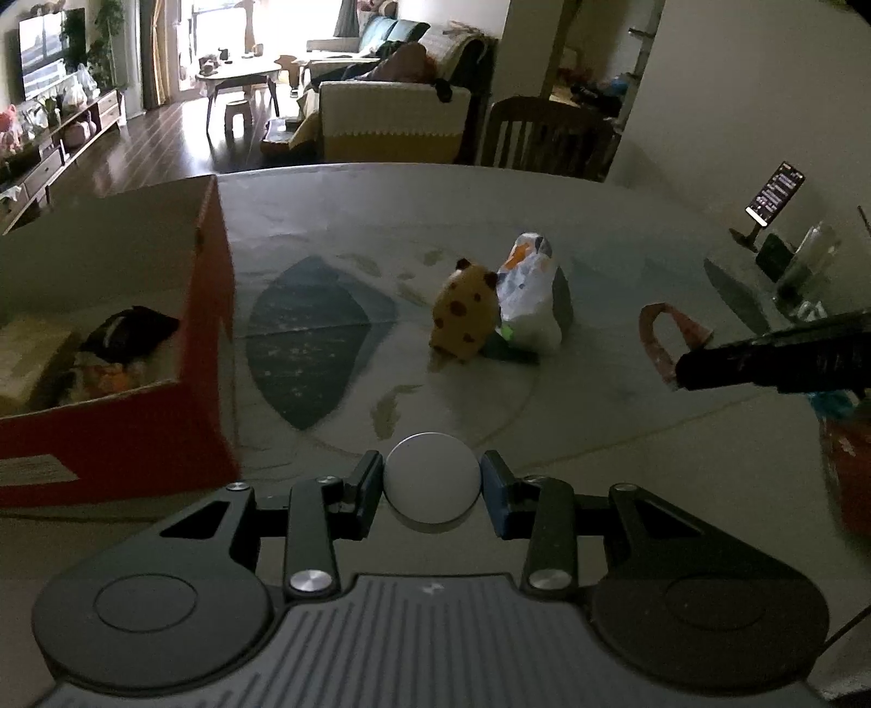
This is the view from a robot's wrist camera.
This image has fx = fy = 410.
Does the yellow spotted toy at <466, 318> fit in 0.1 m of space side to side? Answer yes or no. Yes
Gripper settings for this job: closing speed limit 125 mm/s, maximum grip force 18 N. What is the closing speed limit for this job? The closing speed limit is 125 mm/s.
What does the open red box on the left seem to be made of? It seems to be made of cardboard.
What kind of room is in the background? A living room
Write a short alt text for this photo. A gripper holds a round white object above a table with a spotted yellow toy, a white bag and an open red box.
Which is at a greater distance from the camera, the white ball at <433, 479> or the yellow spotted toy at <466, 318>? yellow spotted toy
How far does the white snack bag at <531, 299> lie from the point of view of this shot in m? Leave out the unit. 0.294
